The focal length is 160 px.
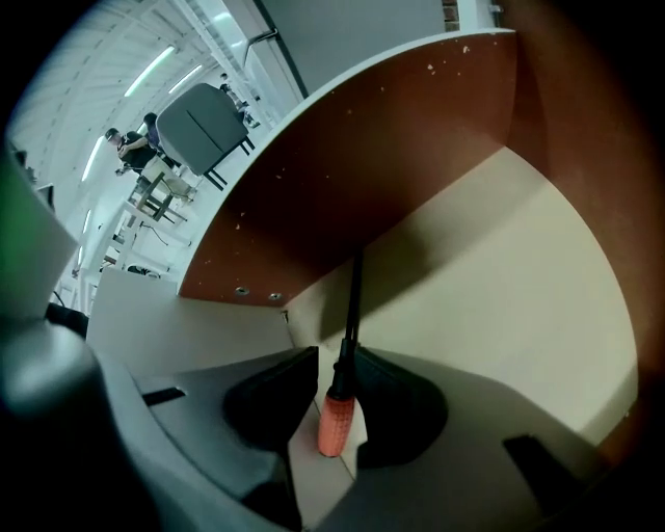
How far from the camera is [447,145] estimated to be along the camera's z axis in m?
0.069

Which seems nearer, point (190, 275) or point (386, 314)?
point (190, 275)

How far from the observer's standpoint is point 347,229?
10.2 centimetres

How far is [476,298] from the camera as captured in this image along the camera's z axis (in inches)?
3.12

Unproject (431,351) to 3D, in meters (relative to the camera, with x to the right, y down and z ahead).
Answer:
(0.062, 0.053, 0.086)

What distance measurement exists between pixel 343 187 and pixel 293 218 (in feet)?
0.099

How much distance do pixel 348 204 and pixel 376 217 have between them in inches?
1.11

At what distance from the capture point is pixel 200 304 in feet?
0.304

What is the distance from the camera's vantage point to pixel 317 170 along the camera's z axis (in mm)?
61

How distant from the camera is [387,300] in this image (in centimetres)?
10.9

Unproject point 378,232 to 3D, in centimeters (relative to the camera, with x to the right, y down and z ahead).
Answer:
(3.4, -2.9, 11.9)

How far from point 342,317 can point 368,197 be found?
0.294 feet

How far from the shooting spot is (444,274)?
93mm

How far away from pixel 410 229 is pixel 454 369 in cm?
10.3

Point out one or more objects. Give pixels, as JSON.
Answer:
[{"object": "screwdriver", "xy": [338, 417]}]

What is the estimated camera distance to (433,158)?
0.246ft

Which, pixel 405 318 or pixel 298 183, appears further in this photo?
pixel 405 318
